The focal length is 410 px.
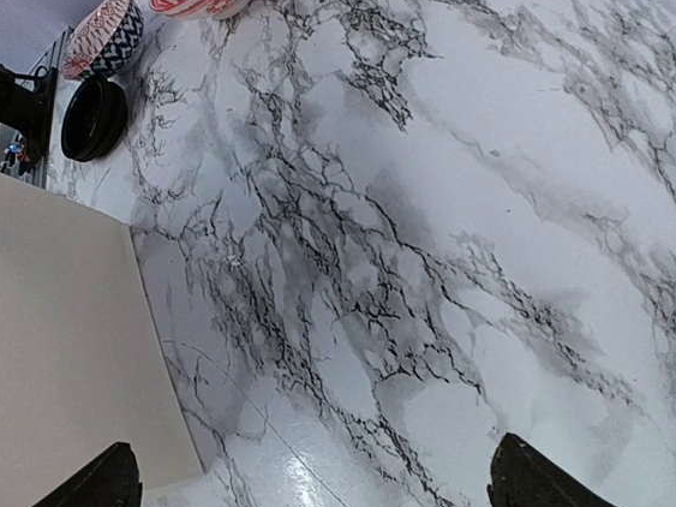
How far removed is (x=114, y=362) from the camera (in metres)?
0.22

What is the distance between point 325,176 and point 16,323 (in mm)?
199

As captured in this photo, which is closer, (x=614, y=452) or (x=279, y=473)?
(x=614, y=452)

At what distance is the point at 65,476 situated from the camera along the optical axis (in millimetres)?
148

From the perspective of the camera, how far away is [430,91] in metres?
0.23

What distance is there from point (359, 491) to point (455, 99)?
226 millimetres

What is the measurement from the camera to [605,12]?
0.651ft

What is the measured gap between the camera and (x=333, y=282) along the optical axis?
23.0 centimetres

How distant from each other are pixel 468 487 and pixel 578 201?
0.15 meters

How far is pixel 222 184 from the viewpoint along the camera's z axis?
11.14 inches

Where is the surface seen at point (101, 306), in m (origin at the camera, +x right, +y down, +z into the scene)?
(-0.154, 0.035, 0.238)

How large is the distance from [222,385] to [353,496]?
0.346 ft

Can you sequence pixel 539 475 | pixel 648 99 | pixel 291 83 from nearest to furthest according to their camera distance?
pixel 539 475 → pixel 648 99 → pixel 291 83

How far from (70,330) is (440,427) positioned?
211 millimetres

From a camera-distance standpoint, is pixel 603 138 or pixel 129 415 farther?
pixel 129 415

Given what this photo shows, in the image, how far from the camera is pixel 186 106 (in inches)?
12.84

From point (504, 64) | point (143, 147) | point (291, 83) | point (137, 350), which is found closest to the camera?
point (504, 64)

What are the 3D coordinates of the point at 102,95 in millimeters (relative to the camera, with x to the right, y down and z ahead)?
(-221, -152, 329)

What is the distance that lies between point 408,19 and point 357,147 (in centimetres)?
10.6

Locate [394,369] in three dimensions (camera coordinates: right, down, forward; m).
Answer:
(0.029, 0.059, 0.204)

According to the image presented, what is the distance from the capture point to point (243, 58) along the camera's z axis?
31.3 centimetres

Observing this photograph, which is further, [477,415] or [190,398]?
[190,398]

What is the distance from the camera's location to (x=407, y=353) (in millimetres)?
204
